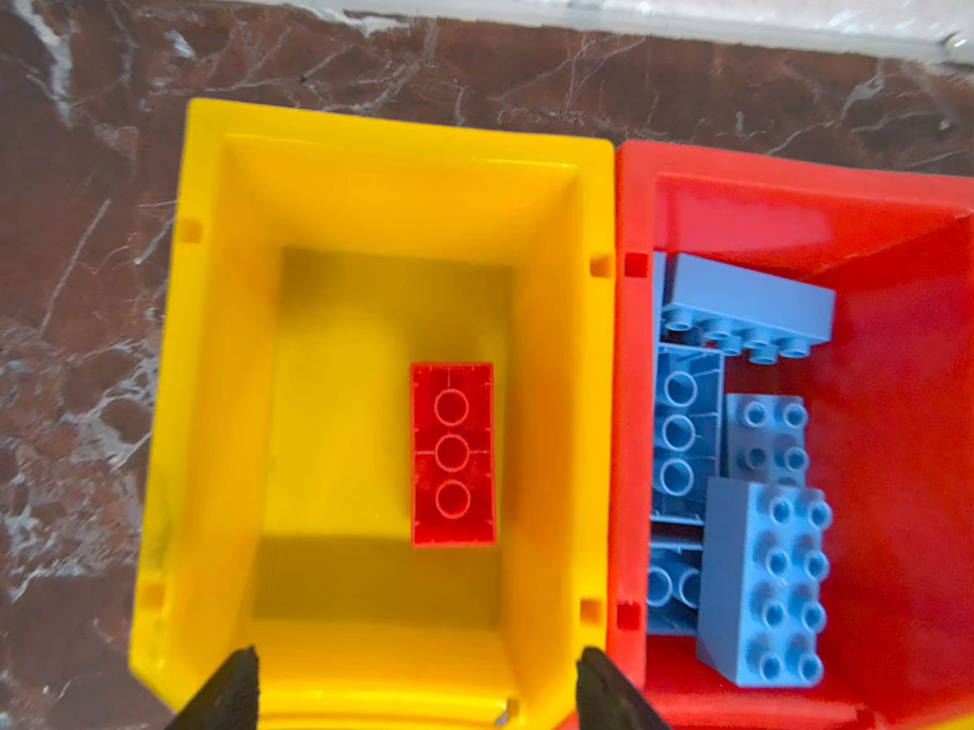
Seen from the wrist camera, the yellow bin seen at 377,246 is offset from the fingertips by 1.6cm to the left.
In the wrist camera image, the vertical offset of the yellow bin seen at 377,246 from the gripper's pointing line is 4.9cm up.
The gripper's remaining advance to be level with the yellow bin seen at 377,246 is 14.4cm.
The blue brick seen at 762,618 is located 13.2cm from the end effector's fingertips.
